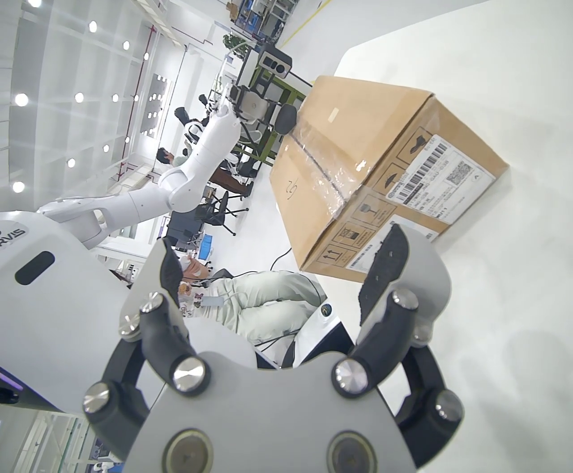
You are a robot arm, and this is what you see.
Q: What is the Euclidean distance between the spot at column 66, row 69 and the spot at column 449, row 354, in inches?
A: 239.8in.
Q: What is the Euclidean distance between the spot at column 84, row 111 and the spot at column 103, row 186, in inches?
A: 72.1in.
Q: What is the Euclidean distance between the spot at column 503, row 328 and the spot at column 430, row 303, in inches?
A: 9.5in.
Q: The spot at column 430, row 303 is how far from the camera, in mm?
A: 74mm.
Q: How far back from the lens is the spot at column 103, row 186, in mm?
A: 5368mm.
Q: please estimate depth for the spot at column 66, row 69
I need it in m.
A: 3.506m.
